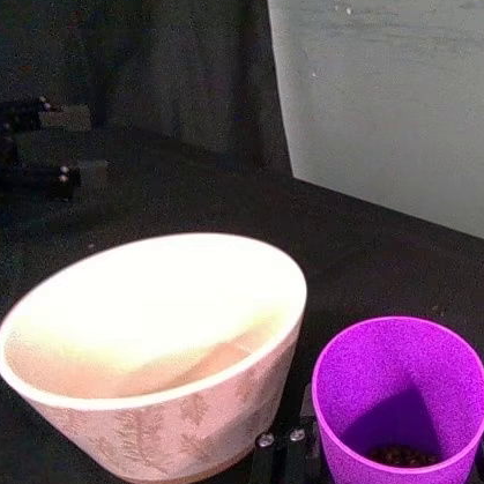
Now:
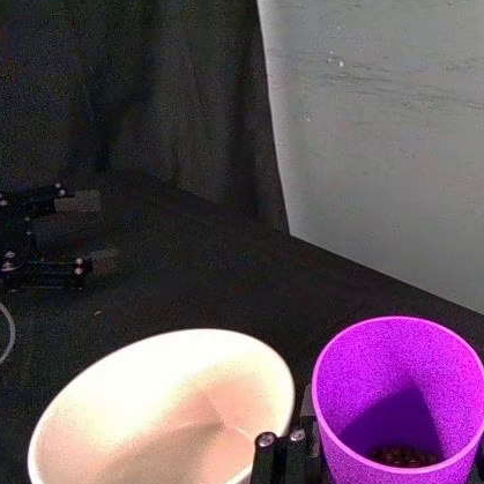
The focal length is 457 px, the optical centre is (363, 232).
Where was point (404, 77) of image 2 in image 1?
[415, 20]
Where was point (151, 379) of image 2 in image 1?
[143, 288]
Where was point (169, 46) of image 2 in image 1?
out of view
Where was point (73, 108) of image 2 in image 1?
[67, 57]
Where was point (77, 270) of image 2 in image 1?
[63, 177]
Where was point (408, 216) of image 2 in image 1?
[419, 171]
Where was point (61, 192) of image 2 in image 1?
[47, 105]
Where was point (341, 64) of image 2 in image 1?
[348, 11]
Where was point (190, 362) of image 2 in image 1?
[186, 270]
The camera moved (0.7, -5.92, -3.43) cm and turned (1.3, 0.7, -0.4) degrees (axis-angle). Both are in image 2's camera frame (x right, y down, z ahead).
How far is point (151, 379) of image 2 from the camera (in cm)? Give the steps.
Same point in image 1: (143, 288)
Lens distortion: small
With the camera's turn undone = (143, 288) rotated by (-1.3, -0.7, 0.4) degrees = (135, 297)
Parallax in y = 297 - 379 = -82 px
Pixels from centre = 297 - 232 = 65 px
Depth = (focal length · move down - pixels from centre · move ahead) / parallax = (457 · (-5.92) - 65 · (-3.43)) / (-82) = (-2705.44 - (-222.95)) / (-82) = -2482.49 / (-82) = 30.3 cm
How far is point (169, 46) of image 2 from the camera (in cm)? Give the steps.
Same point in image 1: out of view, so can't triangulate
Depth ≈ 81.0 cm
